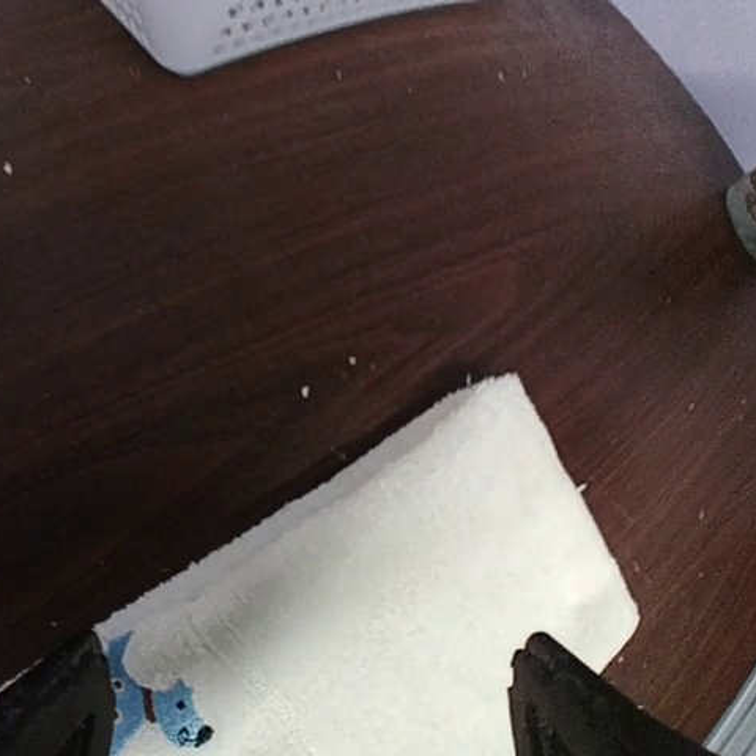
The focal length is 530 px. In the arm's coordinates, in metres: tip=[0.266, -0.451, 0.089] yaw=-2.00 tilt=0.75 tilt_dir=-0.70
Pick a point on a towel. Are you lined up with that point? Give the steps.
Towel: at (358, 626)
Spot straight below the gripper: (264, 626)
Offset right in the picture ≈ 0.030 m
Offset up in the picture ≈ -0.001 m
Picture right, in the arm's axes = (cos(yaw), sin(yaw)) = (cos(-2.00), sin(-2.00)) = (-0.416, -0.909)
Picture up, in the arm's axes = (-sin(yaw), cos(yaw)) = (0.909, -0.416)
Move = offset right * picture right + offset up * picture up = 0.030 * (-0.416, -0.909) + (-0.001) * (0.909, -0.416) = (-0.013, -0.027) m
Goal = tip + move = (0.266, -0.451) + (-0.013, -0.027) = (0.253, -0.478) m
Length of the move = sqrt((-0.013)^2 + (-0.027)^2) = 0.030 m
Lined up (within 0.02 m)? 0.030 >= 0.02, so no
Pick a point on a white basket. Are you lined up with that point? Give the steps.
White basket: at (192, 35)
Spot straight below the gripper: (264, 626)
Offset right in the picture ≈ -0.040 m
Offset up in the picture ≈ 0.208 m
Picture right, in the arm's axes = (cos(yaw), sin(yaw)) = (cos(-2.00), sin(-2.00)) = (-0.416, -0.909)
Picture up, in the arm's axes = (-sin(yaw), cos(yaw)) = (0.909, -0.416)
Move = offset right * picture right + offset up * picture up = -0.040 * (-0.416, -0.909) + 0.208 * (0.909, -0.416) = (0.206, -0.050) m
Goal = tip + move = (0.266, -0.451) + (0.206, -0.050) = (0.472, -0.501) m
Length of the move = sqrt(0.206^2 + (-0.050)^2) = 0.212 m
Lined up (within 0.02 m)? 0.212 >= 0.02, so no
